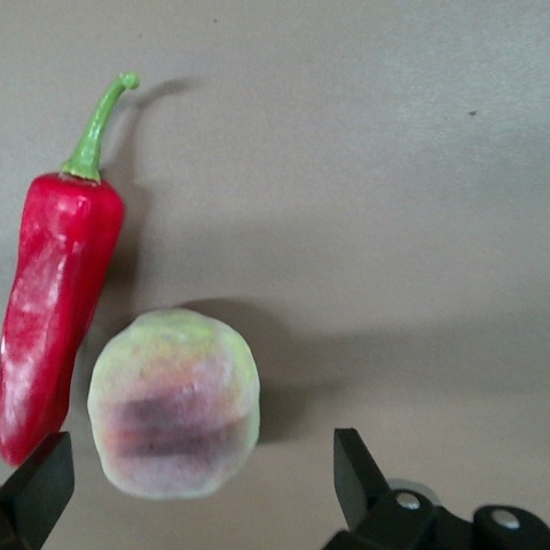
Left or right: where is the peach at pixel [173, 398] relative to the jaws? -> My answer: left.
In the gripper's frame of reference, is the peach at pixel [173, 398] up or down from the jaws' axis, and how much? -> Shift 17 millimetres up to line up.
